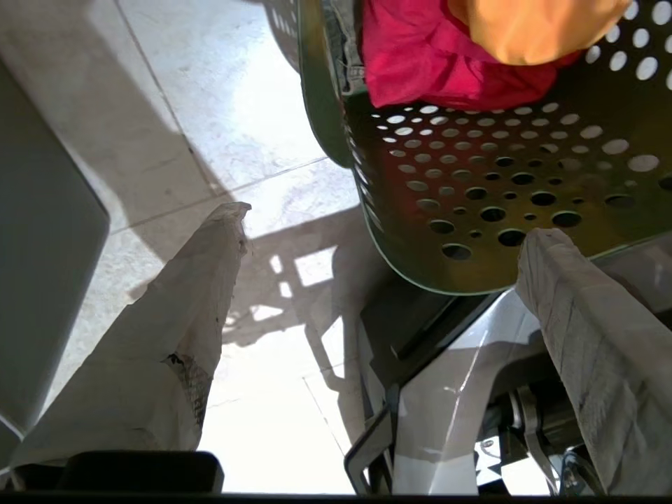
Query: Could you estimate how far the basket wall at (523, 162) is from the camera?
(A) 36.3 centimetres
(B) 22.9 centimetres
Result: (A) 36.3 centimetres
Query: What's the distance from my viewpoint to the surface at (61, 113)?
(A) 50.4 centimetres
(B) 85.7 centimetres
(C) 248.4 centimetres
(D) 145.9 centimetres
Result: (A) 50.4 centimetres
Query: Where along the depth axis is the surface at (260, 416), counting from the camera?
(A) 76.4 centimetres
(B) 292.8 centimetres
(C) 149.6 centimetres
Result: (A) 76.4 centimetres
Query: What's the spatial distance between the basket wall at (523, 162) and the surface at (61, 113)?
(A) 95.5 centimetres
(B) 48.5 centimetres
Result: (B) 48.5 centimetres
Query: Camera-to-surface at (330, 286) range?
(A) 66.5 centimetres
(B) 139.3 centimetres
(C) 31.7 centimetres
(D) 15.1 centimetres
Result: (A) 66.5 centimetres
